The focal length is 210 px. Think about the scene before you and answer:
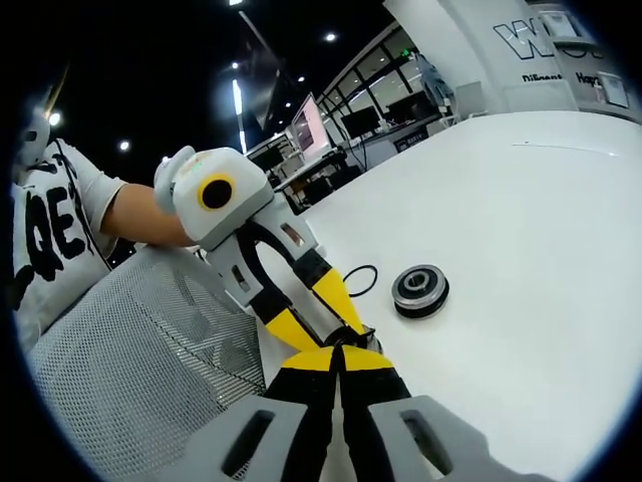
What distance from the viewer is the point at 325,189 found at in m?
3.28

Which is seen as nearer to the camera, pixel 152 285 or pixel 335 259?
pixel 152 285

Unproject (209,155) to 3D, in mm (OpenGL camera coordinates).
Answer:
(-85, 65, -123)

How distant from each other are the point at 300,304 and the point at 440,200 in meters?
0.24

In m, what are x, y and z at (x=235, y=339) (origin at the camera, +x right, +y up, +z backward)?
(-0.109, -0.107, -0.213)

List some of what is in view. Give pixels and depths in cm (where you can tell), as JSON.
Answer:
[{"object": "white table", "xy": [542, 230]}, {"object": "thin black ring", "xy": [359, 279]}, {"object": "metal wheel", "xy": [419, 290], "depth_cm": 14.0}]

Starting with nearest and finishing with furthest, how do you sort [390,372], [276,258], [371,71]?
[390,372]
[276,258]
[371,71]

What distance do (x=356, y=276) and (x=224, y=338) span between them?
0.17 m

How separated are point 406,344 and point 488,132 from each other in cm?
68.7

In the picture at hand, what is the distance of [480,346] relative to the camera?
0.10m

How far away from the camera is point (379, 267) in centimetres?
22.1

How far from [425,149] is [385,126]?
180.1 centimetres

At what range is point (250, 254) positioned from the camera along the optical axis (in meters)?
0.17

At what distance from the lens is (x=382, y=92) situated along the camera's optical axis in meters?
3.07

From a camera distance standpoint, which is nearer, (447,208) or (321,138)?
(447,208)

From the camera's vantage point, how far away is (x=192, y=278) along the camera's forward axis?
0.849ft

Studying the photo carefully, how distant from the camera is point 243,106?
292.7 centimetres

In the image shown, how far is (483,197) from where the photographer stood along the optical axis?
217 mm
